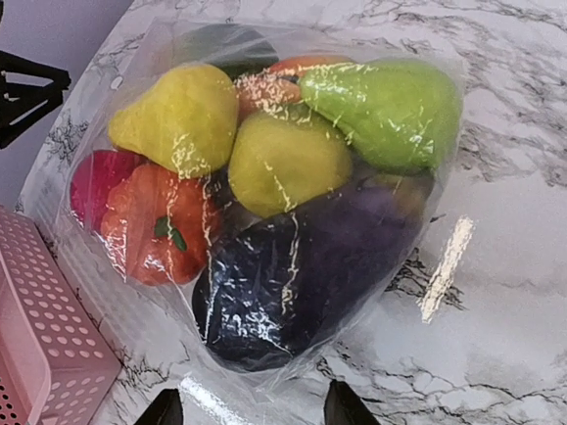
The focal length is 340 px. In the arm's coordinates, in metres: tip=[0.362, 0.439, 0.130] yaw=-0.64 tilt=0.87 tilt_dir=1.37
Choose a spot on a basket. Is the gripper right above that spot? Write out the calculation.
Basket: at (36, 369)
Going straight down, the gripper lands at: (334, 364)
Error right in the image ≈ -0.342 m
Error up in the image ≈ -0.038 m
Image right, in the arm's axes = (cos(yaw), sin(yaw)) = (cos(-0.64), sin(-0.64)) = (0.802, -0.597)
Image up, in the arm's axes = (-sin(yaw), cos(yaw)) = (0.597, 0.802)
Move = error right * image right + error up * image up = -0.342 * (0.802, -0.597) + (-0.038) * (0.597, 0.802) = (-0.297, 0.174) m
Target = tip + move = (0.362, 0.439) + (-0.297, 0.174) = (0.065, 0.613) m
Length of the move = sqrt((-0.297)^2 + 0.174^2) = 0.344 m
Lined up (within 0.02 m)? 0.344 >= 0.02, so no
